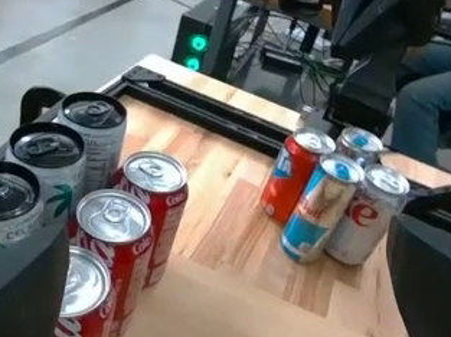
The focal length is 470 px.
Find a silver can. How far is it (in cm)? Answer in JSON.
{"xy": [379, 198], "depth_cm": 52.6}
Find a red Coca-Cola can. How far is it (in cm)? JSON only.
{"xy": [114, 216], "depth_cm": 34.0}
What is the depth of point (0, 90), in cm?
237.3
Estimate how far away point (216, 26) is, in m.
1.886
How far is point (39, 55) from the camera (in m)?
2.756
